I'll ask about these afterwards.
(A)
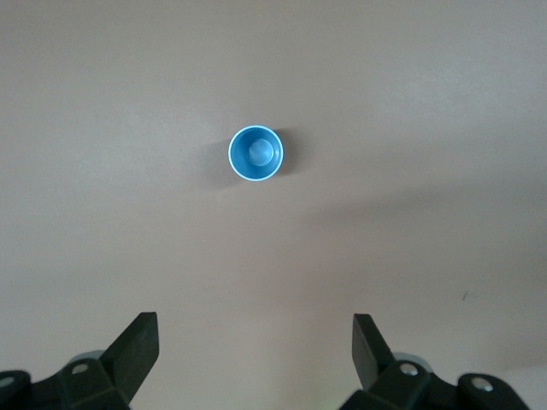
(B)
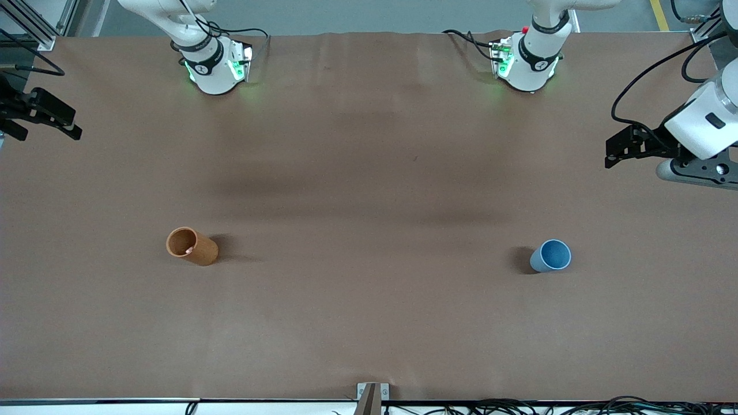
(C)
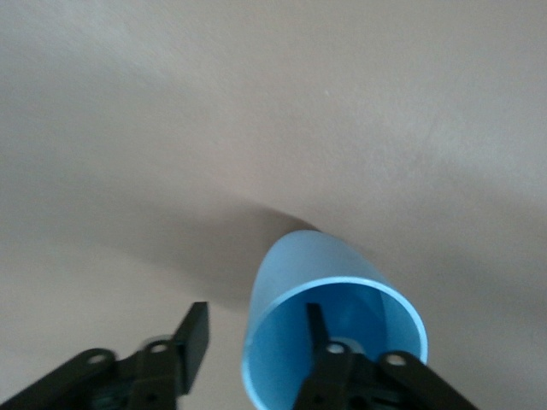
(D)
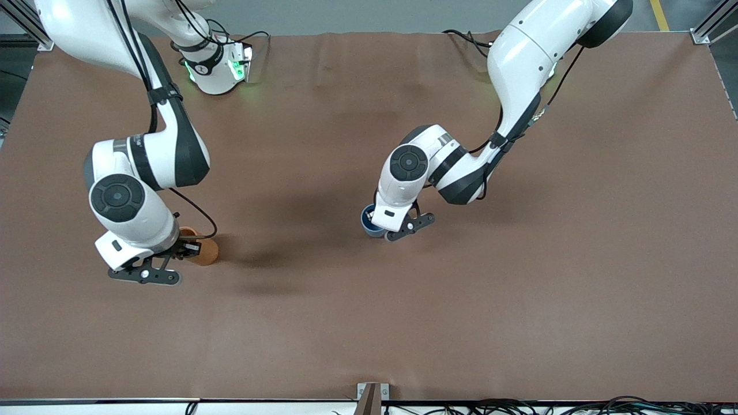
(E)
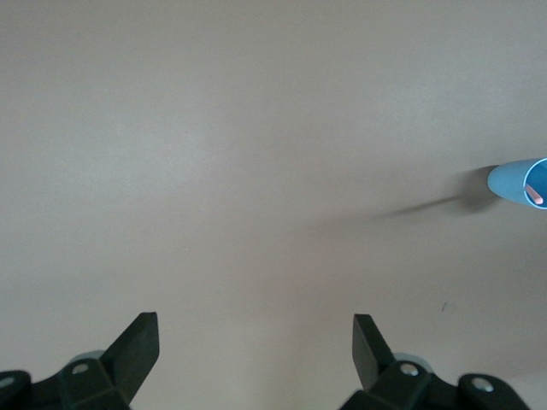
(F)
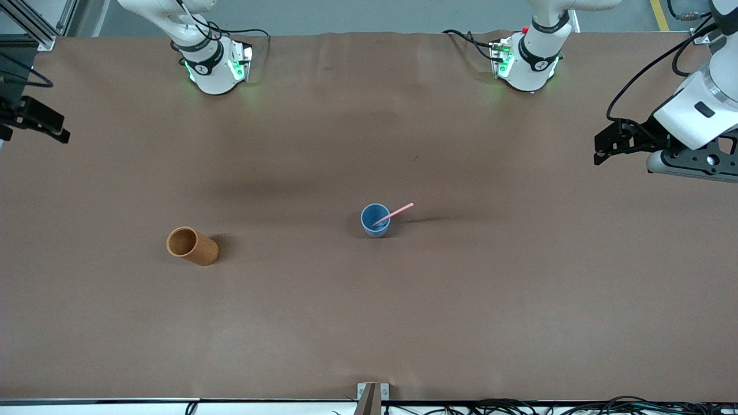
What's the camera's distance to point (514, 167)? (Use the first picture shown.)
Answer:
Point (514, 167) sits about 0.574 metres away.
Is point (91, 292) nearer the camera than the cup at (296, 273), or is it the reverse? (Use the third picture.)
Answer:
the cup at (296, 273)
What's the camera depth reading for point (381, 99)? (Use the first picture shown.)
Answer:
Depth: 0.551 metres.
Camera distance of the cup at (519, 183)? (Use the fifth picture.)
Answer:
Around 0.500 metres.
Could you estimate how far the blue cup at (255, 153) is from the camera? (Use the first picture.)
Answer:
I'd estimate 0.565 metres.
